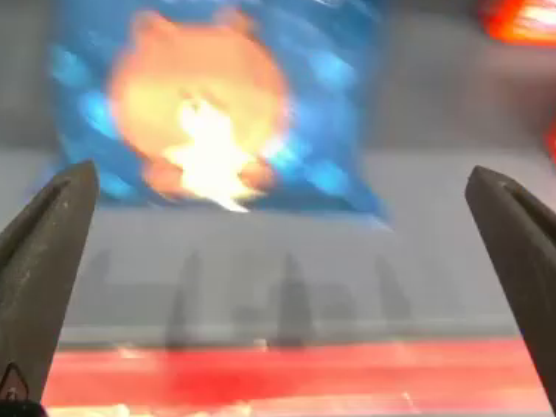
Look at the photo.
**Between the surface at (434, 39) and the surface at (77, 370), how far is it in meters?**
0.391m

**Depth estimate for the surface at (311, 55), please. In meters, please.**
0.247m

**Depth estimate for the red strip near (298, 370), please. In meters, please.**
0.261m

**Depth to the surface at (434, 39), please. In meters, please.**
0.437m

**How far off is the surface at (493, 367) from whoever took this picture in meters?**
0.275m

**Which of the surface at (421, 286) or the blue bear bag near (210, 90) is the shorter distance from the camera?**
the blue bear bag near (210, 90)

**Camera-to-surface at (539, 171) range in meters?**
0.357m

